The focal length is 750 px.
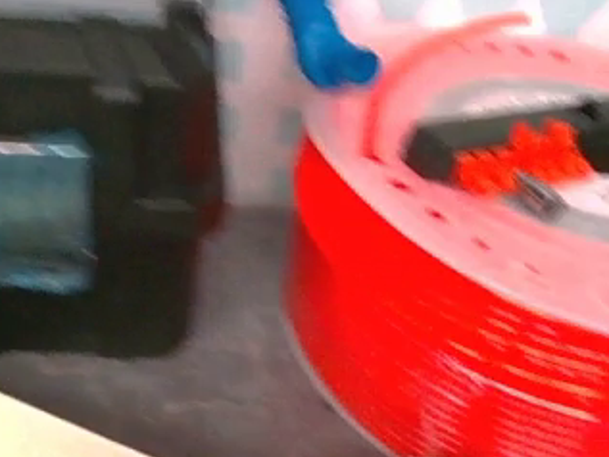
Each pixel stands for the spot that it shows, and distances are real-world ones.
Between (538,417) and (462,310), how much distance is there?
57 mm

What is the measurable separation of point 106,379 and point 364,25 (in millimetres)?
300

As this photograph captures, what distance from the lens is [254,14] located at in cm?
51.8

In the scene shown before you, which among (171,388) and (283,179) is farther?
(283,179)

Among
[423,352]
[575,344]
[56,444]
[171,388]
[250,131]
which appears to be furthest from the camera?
[250,131]

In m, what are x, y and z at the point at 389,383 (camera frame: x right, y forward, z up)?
(0.038, 0.364, -0.073)

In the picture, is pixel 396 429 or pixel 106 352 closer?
pixel 396 429

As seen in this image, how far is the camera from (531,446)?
0.337 meters

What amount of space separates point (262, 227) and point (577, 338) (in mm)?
266

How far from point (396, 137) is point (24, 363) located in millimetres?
225

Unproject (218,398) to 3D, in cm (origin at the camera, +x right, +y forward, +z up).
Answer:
(-4.6, 39.6, -8.8)

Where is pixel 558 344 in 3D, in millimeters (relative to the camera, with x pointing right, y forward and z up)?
(98, 304, -46)

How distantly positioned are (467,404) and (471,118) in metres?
0.142

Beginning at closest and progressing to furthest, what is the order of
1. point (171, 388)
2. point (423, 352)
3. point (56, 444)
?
1. point (56, 444)
2. point (423, 352)
3. point (171, 388)

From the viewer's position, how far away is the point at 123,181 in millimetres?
324

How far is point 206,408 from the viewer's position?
0.389m

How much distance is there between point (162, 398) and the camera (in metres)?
0.389

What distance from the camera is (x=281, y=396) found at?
0.404 meters

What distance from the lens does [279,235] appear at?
0.523 meters

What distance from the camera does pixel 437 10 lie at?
53.9cm

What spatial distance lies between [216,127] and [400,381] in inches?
5.66

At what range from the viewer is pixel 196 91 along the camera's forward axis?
1.052ft

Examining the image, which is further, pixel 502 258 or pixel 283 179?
pixel 283 179
